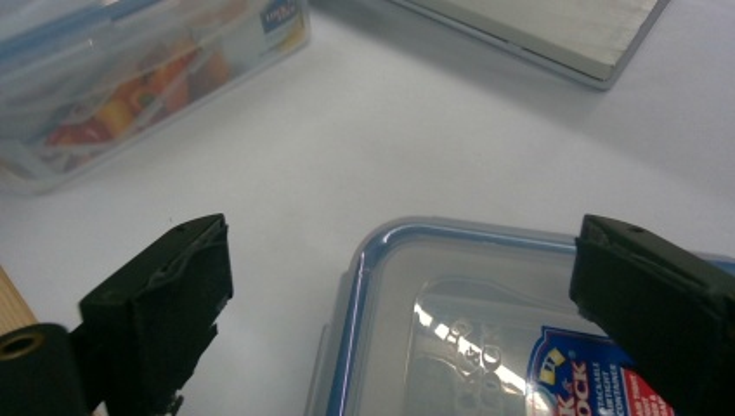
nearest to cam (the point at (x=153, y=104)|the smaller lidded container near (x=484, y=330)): The smaller lidded container near (x=484, y=330)
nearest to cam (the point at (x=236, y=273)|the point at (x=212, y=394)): The point at (x=212, y=394)
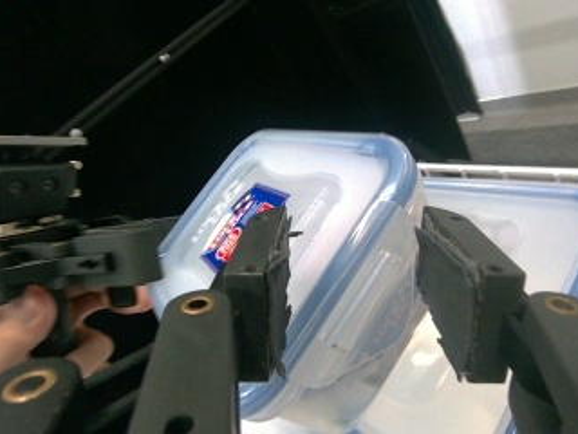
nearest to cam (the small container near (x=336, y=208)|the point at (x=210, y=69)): The small container near (x=336, y=208)
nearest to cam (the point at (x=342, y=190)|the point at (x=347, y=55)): The point at (x=342, y=190)
